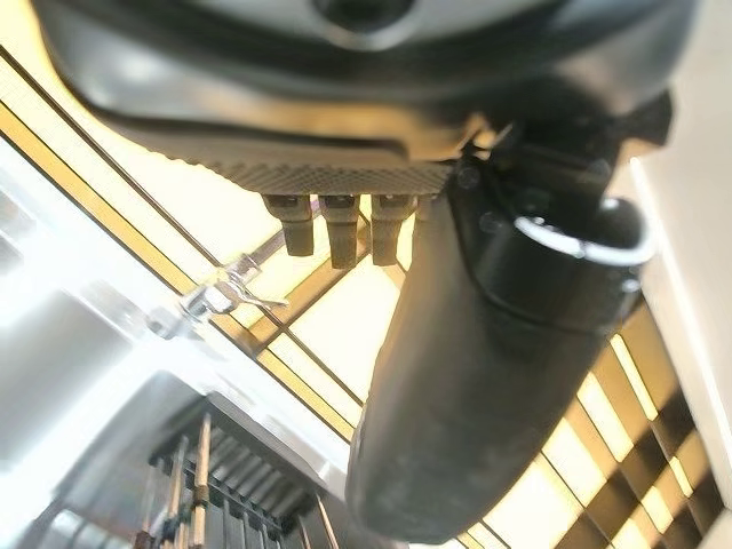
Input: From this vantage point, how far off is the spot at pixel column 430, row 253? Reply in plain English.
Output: Close to 2.5 inches.
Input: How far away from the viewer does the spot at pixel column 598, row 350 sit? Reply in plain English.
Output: The depth is 2.4 inches.
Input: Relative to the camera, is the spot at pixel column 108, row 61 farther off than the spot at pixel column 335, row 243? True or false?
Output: false
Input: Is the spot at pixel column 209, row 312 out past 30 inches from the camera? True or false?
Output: false
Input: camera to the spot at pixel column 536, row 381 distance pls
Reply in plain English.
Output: Close to 2.4 inches.
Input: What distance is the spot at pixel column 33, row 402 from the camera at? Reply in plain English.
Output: Its depth is about 14.2 inches.
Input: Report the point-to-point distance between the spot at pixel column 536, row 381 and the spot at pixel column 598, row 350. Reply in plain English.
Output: Roughly 0.5 inches.
